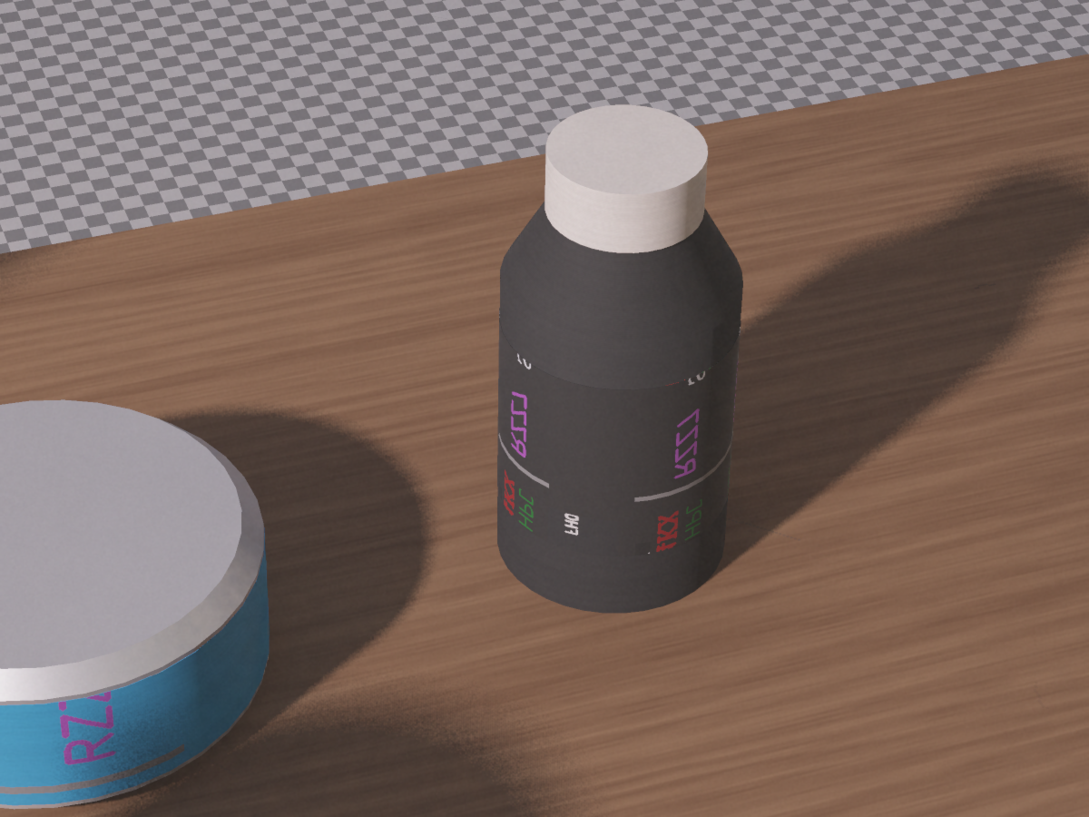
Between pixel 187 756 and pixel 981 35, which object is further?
pixel 981 35

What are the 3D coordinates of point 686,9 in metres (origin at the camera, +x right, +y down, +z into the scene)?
(0.110, -0.310, 2.411)

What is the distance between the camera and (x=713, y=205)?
0.73 metres

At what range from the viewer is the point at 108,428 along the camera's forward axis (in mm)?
601

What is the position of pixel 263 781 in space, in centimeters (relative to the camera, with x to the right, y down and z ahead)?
(-5.2, 6.9, 57.6)

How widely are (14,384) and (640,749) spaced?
0.17m

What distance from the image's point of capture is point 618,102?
90.76 inches

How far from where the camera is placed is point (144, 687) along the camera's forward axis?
21.84 inches

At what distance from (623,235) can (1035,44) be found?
186.6 cm

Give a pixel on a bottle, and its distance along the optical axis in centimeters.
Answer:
(617, 369), 57.6 centimeters

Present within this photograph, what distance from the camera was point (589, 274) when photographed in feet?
1.88

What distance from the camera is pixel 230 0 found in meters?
2.41

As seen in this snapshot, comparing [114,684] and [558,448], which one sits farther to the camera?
[558,448]

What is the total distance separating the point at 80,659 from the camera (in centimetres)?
55.0

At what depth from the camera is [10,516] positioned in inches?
22.84

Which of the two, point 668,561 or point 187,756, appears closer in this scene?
point 187,756

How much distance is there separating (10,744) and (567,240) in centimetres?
13.7

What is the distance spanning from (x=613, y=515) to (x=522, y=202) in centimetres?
14.6
